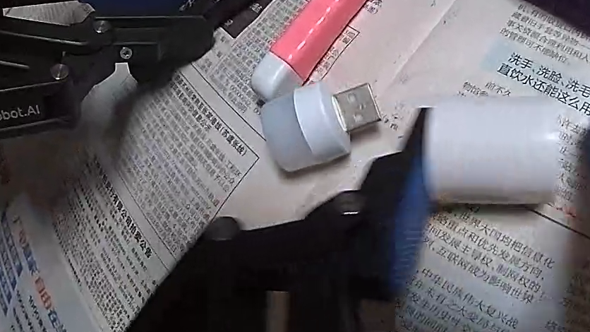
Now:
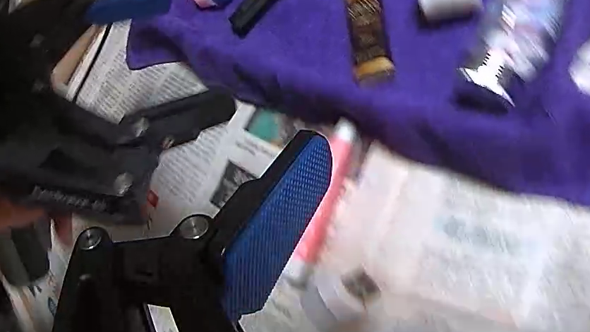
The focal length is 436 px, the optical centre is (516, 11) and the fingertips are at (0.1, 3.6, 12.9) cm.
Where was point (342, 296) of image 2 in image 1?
[330, 121]
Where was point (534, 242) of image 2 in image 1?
out of view
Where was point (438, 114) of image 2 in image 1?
out of view
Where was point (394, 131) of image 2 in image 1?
out of view
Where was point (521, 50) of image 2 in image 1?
out of view
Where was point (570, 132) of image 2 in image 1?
out of view
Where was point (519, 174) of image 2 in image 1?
out of view
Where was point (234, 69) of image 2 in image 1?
out of view
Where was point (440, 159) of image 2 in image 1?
out of view
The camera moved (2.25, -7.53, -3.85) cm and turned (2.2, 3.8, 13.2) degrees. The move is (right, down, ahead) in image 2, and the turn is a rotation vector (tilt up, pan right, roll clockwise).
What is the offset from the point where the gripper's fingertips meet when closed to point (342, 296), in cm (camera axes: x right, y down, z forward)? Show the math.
Same point in image 1: (330, 121)
Lens distortion: too large to triangulate
Depth ≈ 14.4 cm
Right of the camera ≈ -7.3 cm
Down from the camera ≈ 12.0 cm
From the fingertips = (right, down, depth) − fingertips = (-7.3, 12.0, 14.4) − (0.1, 3.6, 12.9) = (-7.4, 8.4, 1.5) cm
Would closing now pinch that exact spot? no
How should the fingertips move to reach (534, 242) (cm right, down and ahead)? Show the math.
Same point in image 1: out of view, so can't triangulate
Depth ≈ 17.3 cm
Right of the camera ≈ 0.8 cm
Down from the camera ≈ 10.2 cm
From the fingertips = (right, down, depth) − fingertips = (0.8, 10.2, 17.3) − (0.1, 3.6, 12.9) = (0.7, 6.6, 4.4) cm
Would closing now pinch that exact spot? no
